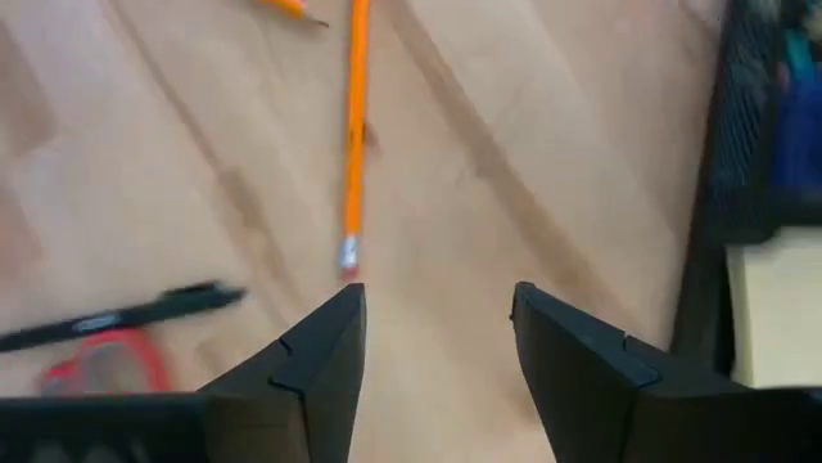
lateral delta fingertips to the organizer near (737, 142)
Around 12.2 centimetres to the right.
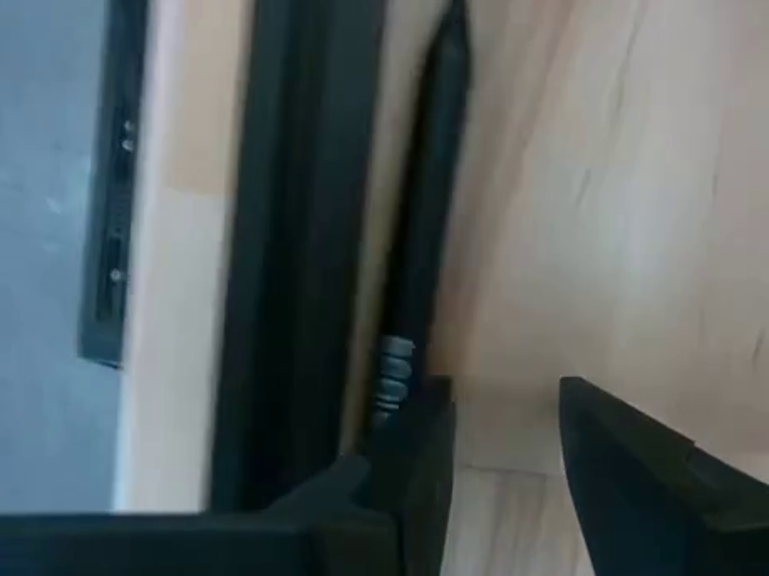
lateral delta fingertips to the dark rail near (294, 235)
Around 3.8 centimetres to the left.
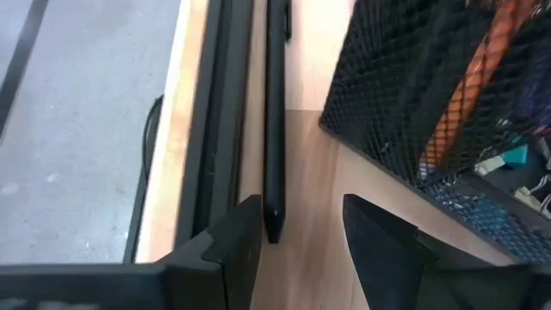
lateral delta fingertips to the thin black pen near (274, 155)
Around 1.2 centimetres to the left.
